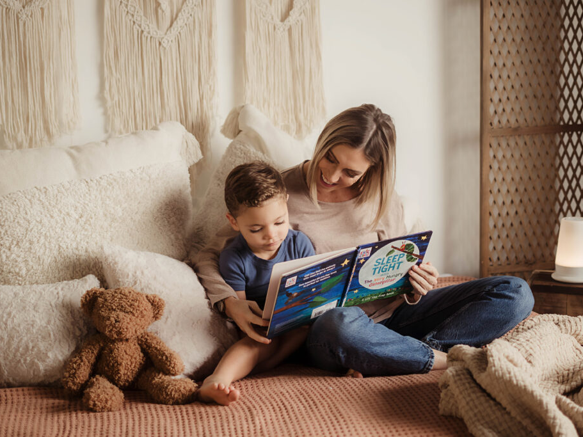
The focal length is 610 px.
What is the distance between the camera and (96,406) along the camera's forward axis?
4.14 feet

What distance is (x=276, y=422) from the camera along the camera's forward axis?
1.20 m

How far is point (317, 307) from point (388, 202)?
435 millimetres

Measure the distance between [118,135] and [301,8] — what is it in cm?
77

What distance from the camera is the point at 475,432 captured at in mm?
1146

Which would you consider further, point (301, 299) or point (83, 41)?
point (83, 41)

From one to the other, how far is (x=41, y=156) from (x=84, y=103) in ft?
1.10

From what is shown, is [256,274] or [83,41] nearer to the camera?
[256,274]

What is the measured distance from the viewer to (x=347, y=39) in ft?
7.41

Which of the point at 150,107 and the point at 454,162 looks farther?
the point at 454,162

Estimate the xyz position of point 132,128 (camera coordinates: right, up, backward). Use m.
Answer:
(-0.51, 0.29, -1.94)

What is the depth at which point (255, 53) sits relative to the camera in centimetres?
206

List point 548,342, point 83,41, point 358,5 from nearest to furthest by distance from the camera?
1. point 548,342
2. point 83,41
3. point 358,5

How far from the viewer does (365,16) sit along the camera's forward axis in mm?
2282

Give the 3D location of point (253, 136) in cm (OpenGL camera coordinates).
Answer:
(-12, 25, -189)

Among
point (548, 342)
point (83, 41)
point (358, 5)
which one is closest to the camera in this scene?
point (548, 342)

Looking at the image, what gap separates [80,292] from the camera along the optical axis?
4.79 feet

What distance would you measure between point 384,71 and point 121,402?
1.58 m

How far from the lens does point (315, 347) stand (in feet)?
4.84

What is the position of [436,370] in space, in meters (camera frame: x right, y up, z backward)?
(0.35, -0.37, -1.48)

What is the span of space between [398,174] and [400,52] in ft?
1.57

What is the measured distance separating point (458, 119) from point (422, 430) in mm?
1637

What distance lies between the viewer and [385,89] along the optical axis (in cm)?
236
